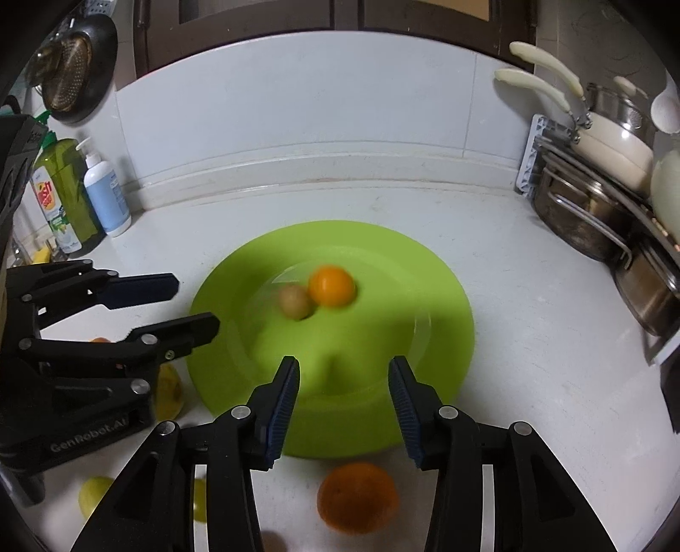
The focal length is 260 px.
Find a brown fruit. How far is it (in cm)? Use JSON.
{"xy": [296, 301], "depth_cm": 19.2}
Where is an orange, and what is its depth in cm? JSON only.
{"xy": [358, 497], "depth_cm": 9.0}
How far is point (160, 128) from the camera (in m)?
0.285
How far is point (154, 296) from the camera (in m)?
0.134
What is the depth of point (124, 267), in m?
0.259
